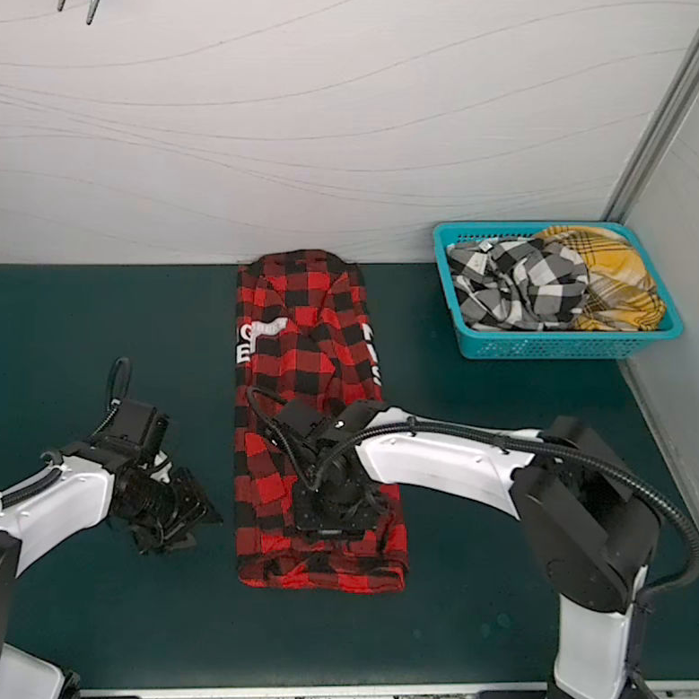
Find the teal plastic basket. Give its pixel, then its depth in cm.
(447, 233), 117.1 cm
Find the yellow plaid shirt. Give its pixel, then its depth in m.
(622, 292), 1.052 m
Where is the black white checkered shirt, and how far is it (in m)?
(511, 282), 1.115 m
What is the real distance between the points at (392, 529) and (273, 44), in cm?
70.0
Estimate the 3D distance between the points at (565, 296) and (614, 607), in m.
0.652
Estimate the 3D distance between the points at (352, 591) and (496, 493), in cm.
38.8
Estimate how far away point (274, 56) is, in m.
0.947
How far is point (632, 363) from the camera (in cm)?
116.2
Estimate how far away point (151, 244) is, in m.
1.238
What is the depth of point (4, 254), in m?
1.258
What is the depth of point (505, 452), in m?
0.545
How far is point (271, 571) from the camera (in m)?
0.858
